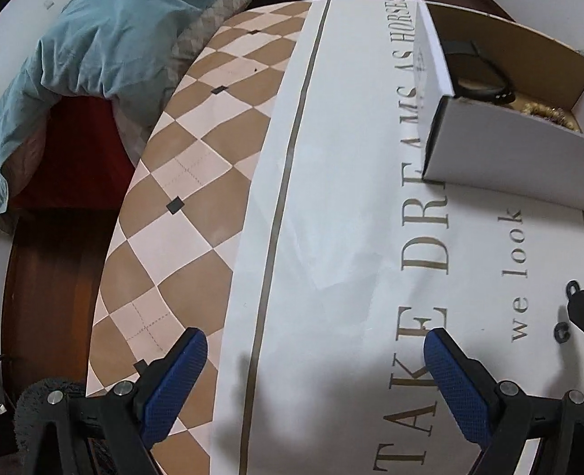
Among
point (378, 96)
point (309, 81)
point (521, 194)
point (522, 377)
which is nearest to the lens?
point (522, 377)

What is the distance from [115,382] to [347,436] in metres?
0.169

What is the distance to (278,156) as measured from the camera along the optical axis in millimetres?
186

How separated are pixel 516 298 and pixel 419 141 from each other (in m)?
0.117

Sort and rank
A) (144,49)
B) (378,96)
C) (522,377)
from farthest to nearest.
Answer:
(144,49)
(378,96)
(522,377)

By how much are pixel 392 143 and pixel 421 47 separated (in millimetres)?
72

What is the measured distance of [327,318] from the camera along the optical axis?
142 millimetres

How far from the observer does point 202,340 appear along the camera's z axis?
0.109 m

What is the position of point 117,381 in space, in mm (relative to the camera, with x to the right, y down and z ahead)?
(-134, 105, 157)

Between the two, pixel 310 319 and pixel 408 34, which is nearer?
pixel 310 319

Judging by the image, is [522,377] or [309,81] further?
[309,81]

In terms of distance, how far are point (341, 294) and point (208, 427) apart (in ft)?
0.382

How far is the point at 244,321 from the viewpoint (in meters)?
0.152

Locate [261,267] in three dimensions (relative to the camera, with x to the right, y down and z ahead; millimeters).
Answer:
(-18, 18, 160)

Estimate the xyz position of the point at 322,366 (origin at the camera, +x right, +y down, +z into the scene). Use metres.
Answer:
(0.015, 0.068, 0.134)

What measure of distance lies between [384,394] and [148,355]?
0.151 metres

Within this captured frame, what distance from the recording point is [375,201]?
15.8 cm

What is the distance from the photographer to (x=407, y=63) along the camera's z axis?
0.196m

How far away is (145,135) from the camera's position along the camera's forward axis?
0.323 metres

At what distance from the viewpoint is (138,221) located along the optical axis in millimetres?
198

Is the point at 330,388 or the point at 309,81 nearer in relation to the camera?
the point at 330,388

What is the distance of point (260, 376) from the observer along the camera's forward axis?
139mm

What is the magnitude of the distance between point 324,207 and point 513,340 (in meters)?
0.139
